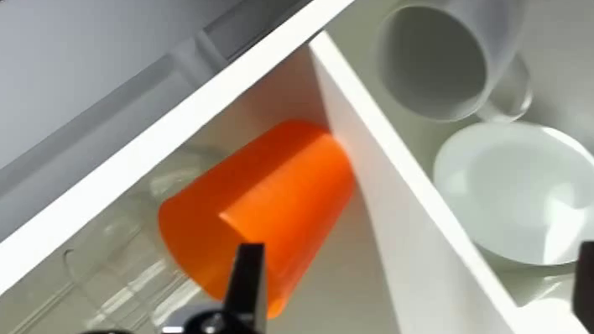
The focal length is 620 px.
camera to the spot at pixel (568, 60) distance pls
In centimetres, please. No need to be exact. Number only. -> 49
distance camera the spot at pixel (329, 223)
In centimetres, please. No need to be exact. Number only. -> 31
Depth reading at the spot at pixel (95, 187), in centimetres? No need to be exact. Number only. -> 21
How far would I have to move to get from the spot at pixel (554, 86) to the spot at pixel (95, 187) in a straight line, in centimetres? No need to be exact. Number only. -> 42
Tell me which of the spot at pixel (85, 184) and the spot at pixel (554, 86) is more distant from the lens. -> spot at pixel (554, 86)
